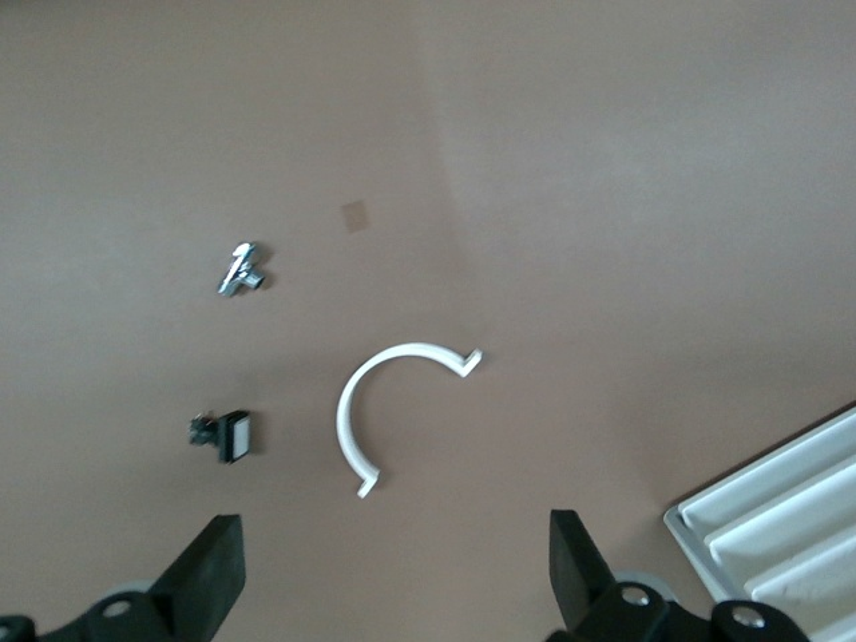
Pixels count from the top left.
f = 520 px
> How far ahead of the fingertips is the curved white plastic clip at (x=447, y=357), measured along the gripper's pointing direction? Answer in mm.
376
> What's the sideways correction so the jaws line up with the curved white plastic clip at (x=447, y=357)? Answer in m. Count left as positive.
-0.025
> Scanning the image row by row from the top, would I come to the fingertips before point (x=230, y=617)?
yes
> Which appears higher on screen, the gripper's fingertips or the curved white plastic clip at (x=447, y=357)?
the curved white plastic clip at (x=447, y=357)
